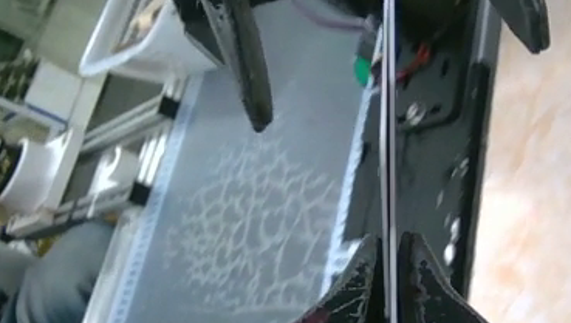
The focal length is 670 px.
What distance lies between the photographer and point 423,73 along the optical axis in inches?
19.92

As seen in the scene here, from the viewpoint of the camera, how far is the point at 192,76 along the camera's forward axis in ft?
2.971

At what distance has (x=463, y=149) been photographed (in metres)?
0.449

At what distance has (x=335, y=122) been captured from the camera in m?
0.587

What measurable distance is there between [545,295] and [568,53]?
15.9cm

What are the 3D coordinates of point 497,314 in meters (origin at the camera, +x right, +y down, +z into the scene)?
(0.123, 0.090, 0.376)

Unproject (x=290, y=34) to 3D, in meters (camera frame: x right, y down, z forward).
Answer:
(0.008, -0.136, 0.728)

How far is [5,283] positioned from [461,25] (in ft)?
3.390

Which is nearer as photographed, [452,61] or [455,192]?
[455,192]

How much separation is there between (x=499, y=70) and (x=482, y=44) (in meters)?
0.034

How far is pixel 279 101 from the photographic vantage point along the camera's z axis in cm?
68.8

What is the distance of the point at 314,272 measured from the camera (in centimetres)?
52.6

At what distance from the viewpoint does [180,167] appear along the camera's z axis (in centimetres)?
82.0

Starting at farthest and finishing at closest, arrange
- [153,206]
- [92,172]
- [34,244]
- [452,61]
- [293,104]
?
[34,244]
[92,172]
[153,206]
[293,104]
[452,61]

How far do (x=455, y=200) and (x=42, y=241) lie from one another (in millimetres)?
922

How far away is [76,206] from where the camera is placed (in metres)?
0.986

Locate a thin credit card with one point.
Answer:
(389,122)

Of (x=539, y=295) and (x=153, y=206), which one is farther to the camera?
(x=153, y=206)
